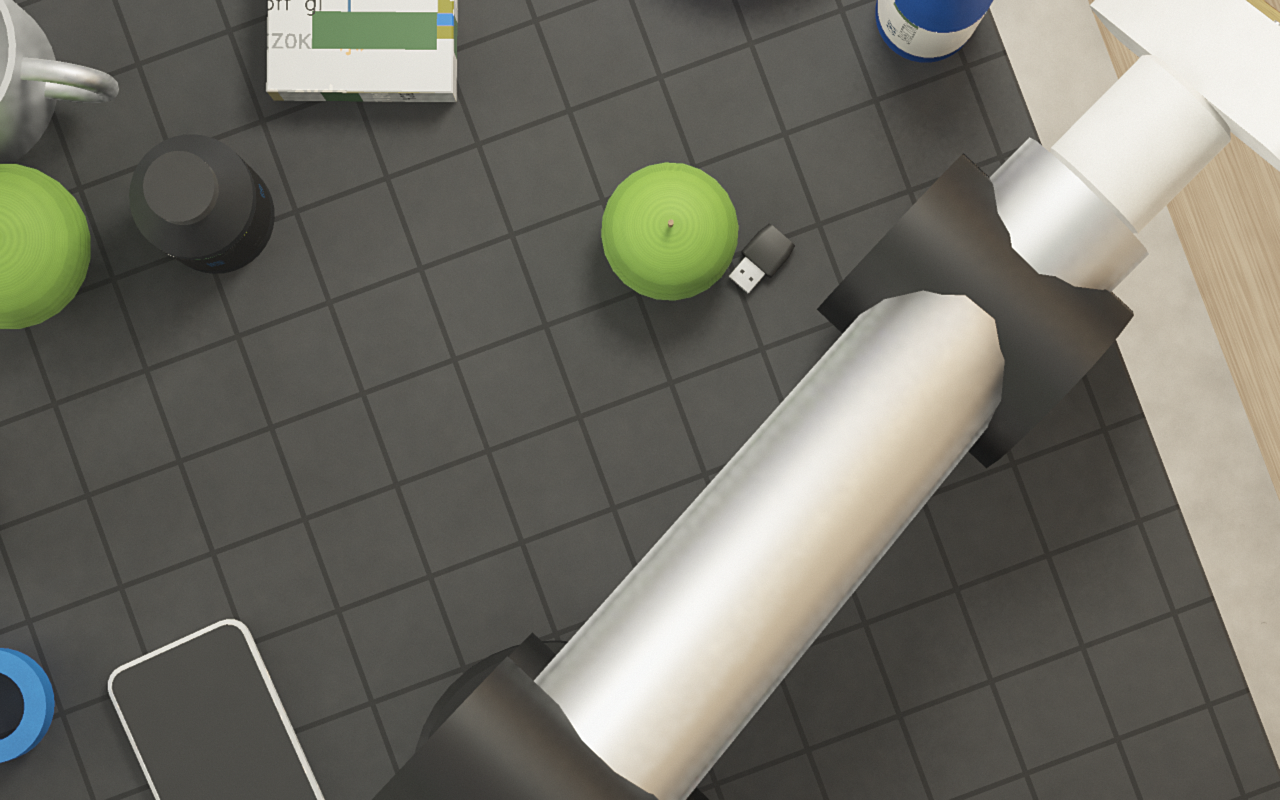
Prompt: What is the distance between the camera and pixel [1079, 681]?
Response: Roughly 1.32 m.

Prompt: How much greater is the camera distance to the bottle near [201, 204] than to pixel [609, 757]?
Response: Roughly 0.17 m.

Prompt: Please report the distance between the lens and the mug near [37, 82].
Response: Roughly 1.29 m.

Prompt: How far is the bottle near [201, 204] away from the plug near [762, 257]?
Response: Roughly 0.26 m.

